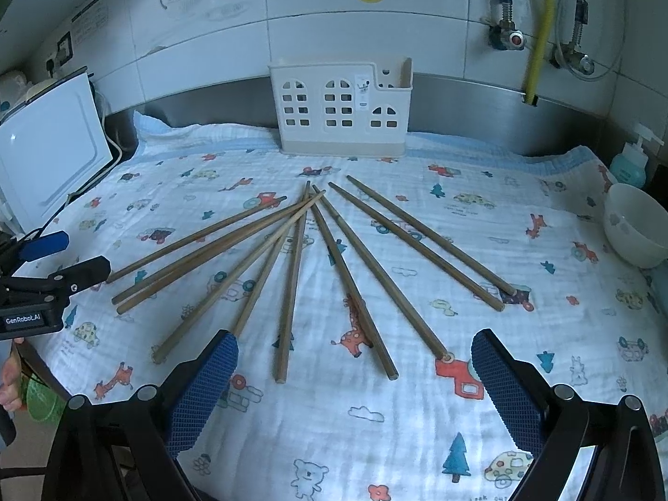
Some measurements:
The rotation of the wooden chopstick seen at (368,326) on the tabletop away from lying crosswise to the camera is 73°.
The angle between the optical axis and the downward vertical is 46°.
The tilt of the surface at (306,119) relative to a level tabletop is 88°.
